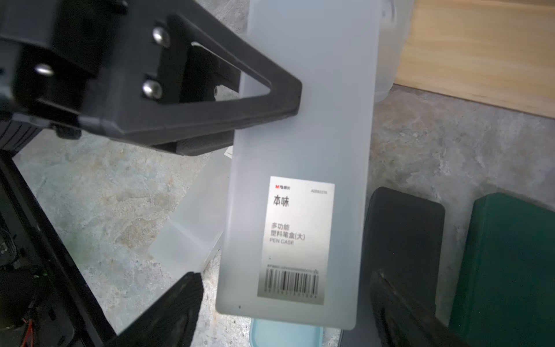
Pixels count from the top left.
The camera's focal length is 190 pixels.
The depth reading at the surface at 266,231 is 10.1 centimetres.
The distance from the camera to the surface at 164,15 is 8.5 centimetres.
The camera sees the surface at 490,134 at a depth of 23.9 centimetres.
